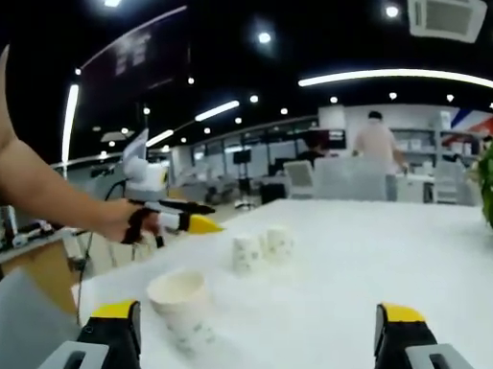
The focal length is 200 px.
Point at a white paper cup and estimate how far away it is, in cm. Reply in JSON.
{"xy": [248, 260], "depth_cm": 41.0}
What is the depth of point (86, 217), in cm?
25.6
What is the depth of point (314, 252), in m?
0.50
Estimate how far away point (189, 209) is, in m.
0.41
